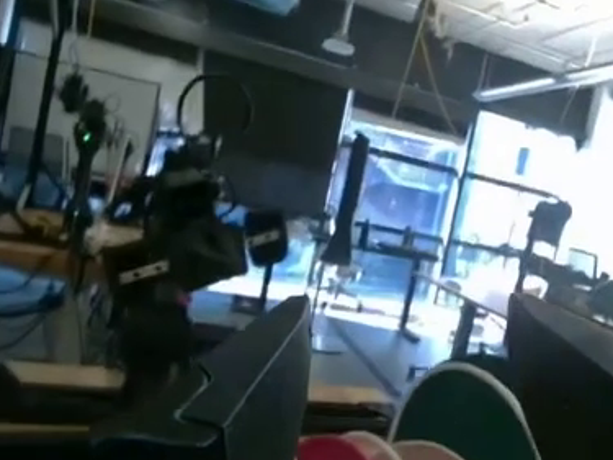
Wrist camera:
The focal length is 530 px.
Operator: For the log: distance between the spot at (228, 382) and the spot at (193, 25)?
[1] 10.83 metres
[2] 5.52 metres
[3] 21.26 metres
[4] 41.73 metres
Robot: [2] 5.52 metres
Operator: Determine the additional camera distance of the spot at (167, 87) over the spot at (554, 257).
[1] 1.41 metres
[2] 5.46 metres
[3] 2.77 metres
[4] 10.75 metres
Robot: [1] 1.41 metres
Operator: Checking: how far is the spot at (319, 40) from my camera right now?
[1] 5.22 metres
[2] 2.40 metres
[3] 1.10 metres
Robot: [1] 5.22 metres
